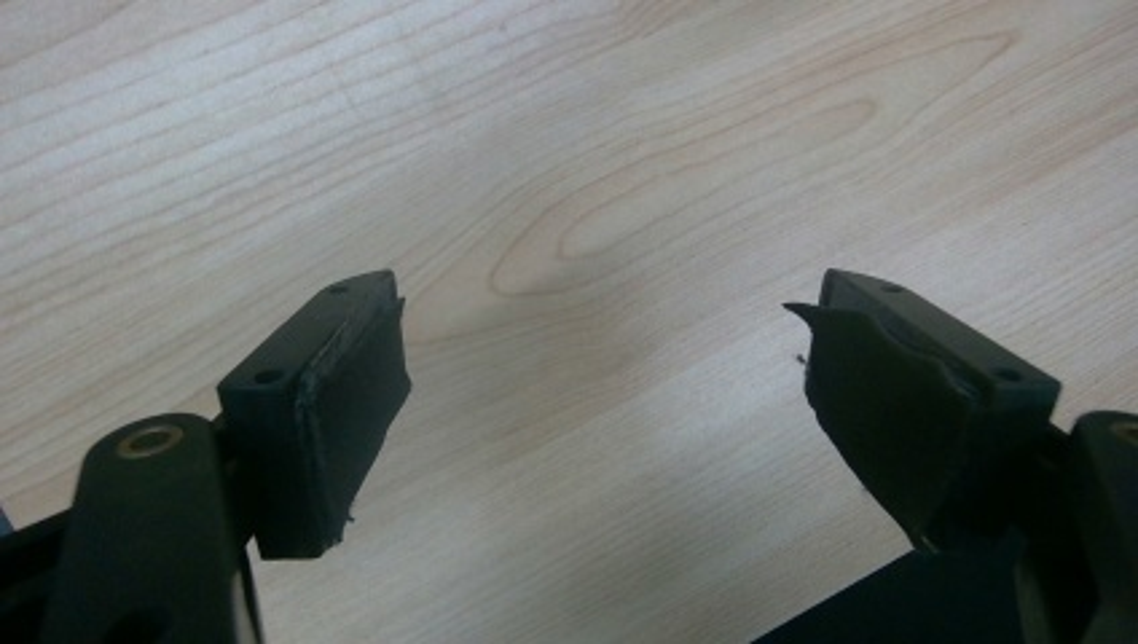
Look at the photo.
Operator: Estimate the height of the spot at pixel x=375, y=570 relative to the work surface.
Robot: 0.0 centimetres
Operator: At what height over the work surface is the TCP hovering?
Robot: 6.0 centimetres
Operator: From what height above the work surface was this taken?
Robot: 16.7 centimetres
